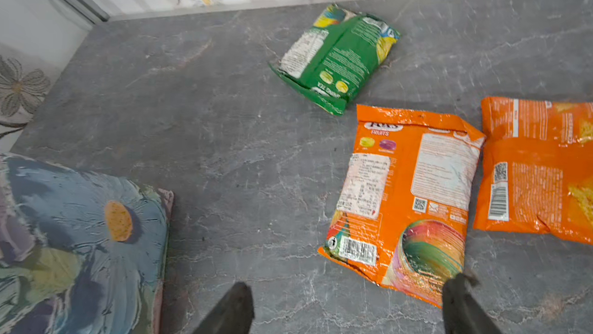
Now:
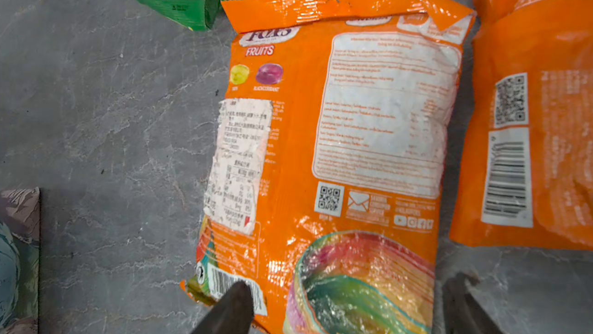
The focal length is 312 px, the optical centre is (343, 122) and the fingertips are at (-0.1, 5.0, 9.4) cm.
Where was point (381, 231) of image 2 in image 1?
[443, 221]
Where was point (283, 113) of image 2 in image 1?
[396, 163]
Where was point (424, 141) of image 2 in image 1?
[463, 185]
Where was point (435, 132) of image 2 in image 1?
[467, 182]
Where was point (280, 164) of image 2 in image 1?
[394, 187]
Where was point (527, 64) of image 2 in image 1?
[507, 159]
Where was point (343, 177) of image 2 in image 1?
[426, 196]
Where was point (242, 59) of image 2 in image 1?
[369, 135]
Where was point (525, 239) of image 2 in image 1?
[505, 227]
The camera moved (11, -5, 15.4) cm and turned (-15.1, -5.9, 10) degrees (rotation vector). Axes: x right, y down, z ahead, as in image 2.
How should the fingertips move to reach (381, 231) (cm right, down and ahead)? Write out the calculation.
In image 1: (443, 221)
Lens distortion: small
Without the rotation = (443, 221) rotated by (15.1, 5.9, -10) degrees = (484, 117)
Shift in y = 117 − 231 = -114 px
Pixels from centre = 117 − 122 = -5 px
Depth = (focal length × move down − pixels from centre × move ahead) / shift = (312 × (-5) − (-5) × 15.4) / (-114) = (-1560 − (-77)) / (-114) = -1483 / (-114) = 13.0 cm
Right of the camera ≈ 1.6 cm
Down from the camera ≈ 4.3 cm
Offset = (right, down, depth) − fingertips = (1.6, 4.3, 13.0) − (-0.1, 5.0, 9.4) = (1.7, -0.7, 3.6) cm
Would closing now pinch that exact spot? no
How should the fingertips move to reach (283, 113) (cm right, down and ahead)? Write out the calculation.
In image 1: (396, 163)
Lens distortion: small
Without the rotation = (396, 163) rotated by (15.1, 5.9, -10) degrees = (429, 68)
Shift in x = 429 − 283 = 146 px
Pixels from centre = 429 − 343 = 86 px
Depth = (focal length × move right − pixels from centre × move ahead) / shift = (312 × 11 − 86 × 15.4) / 146 = (3432 − 1324.4) / 146 = 2107.6 / 146 = 14.4 cm
Right of the camera = (x − centre x) × depth / focal length = (283 − 343) × 14.4 / 312 = -2.8 cm
Down from the camera = (y − centre y) × depth / focal length = (113 − 122) × 14.4 / 312 = -0.4 cm
Offset = (right, down, depth) − fingertips = (-2.8, -0.4, 14.4) − (-0.1, 5.0, 9.4) = (-2.7, -5.4, 5.0) cm
Would closing now pinch that exact spot? no
